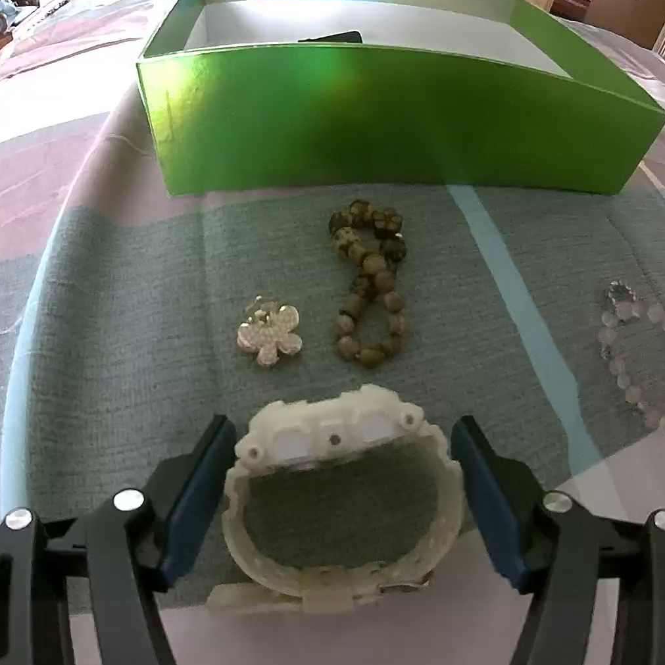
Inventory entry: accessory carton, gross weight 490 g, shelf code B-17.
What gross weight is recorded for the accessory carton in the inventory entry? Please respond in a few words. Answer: 490 g
Please tell me the depth of the pale flower-shaped brooch at 270,334 as seen from the camera. Answer: 13 centimeters.
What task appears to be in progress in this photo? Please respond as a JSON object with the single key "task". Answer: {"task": "moving accessories with a gripper, possibly to or from a box"}
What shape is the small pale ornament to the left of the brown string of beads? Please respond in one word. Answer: Flower
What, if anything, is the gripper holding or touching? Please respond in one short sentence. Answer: A white watch is between the gripper's two fingers.
